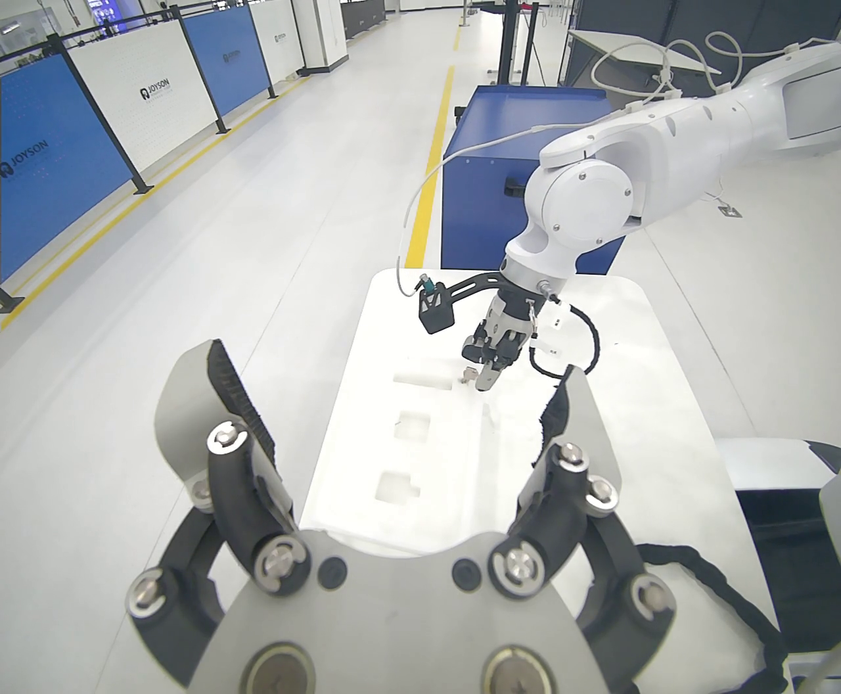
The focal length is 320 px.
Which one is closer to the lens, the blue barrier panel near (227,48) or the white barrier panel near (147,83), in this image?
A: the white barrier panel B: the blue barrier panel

A

